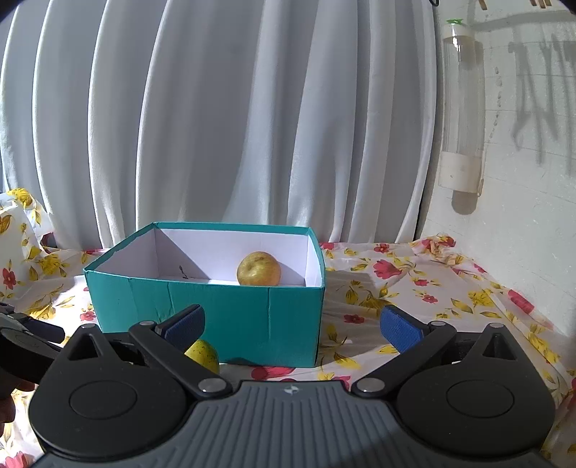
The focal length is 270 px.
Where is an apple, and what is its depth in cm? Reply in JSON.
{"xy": [259, 269], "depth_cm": 41.4}
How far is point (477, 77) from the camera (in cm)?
41.4
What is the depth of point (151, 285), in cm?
24.9
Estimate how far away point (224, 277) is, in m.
0.47
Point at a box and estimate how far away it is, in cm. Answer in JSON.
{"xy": [169, 267], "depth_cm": 47.0}
